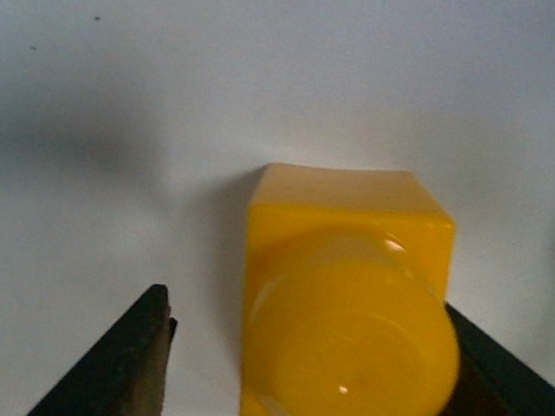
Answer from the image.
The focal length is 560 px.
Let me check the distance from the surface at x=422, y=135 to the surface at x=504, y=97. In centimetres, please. around 1.8 centimetres
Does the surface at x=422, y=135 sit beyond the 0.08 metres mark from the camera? yes
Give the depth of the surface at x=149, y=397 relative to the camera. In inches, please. around 3.3 inches
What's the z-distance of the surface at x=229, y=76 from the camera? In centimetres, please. around 12.0 centimetres
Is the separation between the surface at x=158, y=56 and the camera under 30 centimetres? yes
